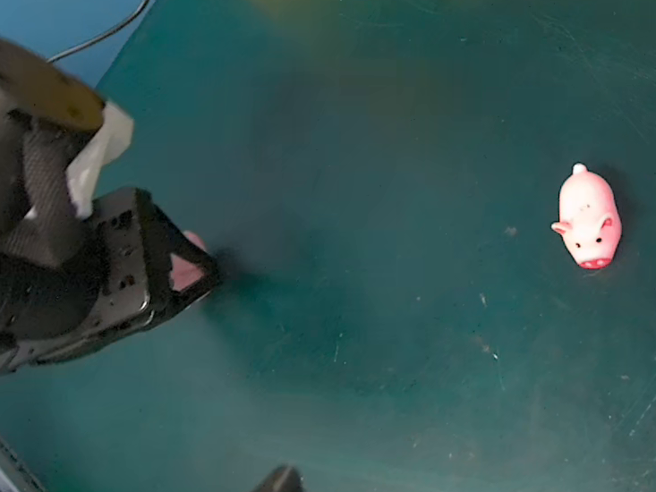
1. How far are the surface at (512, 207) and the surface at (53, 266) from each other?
0.226 m
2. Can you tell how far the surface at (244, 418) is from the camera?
0.426 m
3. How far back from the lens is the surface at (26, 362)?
0.380 m
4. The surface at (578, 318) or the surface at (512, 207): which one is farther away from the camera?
the surface at (512, 207)
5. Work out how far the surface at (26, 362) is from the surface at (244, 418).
0.116 m
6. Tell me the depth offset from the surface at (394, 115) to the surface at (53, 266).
-0.102 m
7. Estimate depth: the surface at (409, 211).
0.399 m
